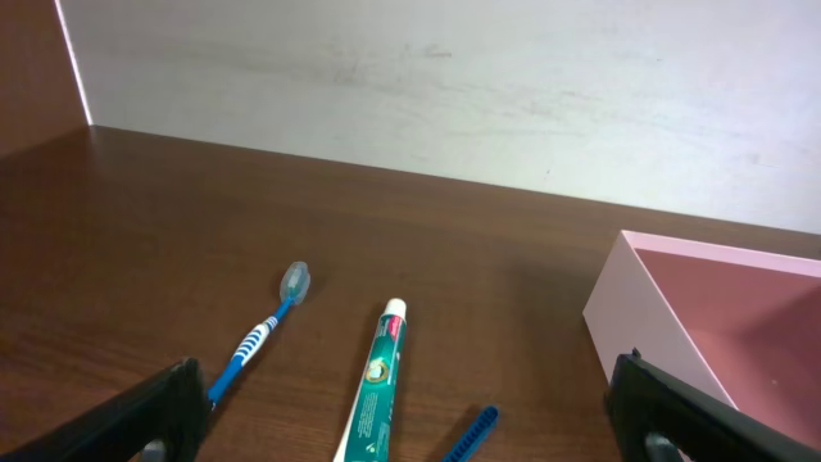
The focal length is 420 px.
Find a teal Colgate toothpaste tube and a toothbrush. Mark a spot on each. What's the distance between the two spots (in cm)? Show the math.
Teal Colgate toothpaste tube: pixel (366, 436), depth: about 24.6 cm
Toothbrush: pixel (295, 282), depth: about 34.9 cm
Offset in the image plane: about 10.6 cm
Depth offset = 34.9 - 24.6 = 10.3 cm
Distance = sqrt(offset in the image plane^2 + depth offset^2) = sqrt(10.6^2 + 10.3^2) = 14.8 cm
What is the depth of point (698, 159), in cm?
57.5
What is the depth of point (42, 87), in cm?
56.0
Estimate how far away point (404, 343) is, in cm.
33.3
